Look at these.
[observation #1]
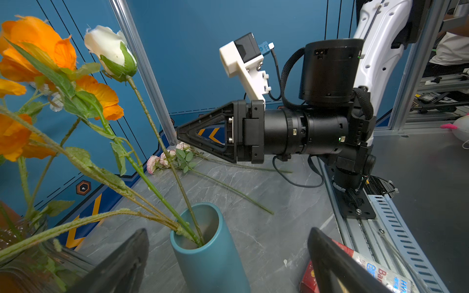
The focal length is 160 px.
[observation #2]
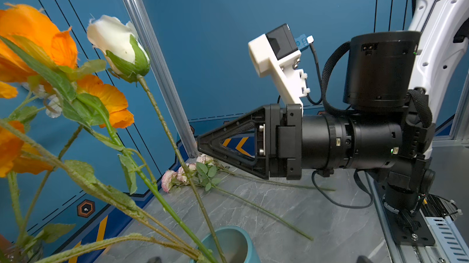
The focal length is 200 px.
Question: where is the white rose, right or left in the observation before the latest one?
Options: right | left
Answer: left

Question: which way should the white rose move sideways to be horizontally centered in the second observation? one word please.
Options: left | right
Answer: right

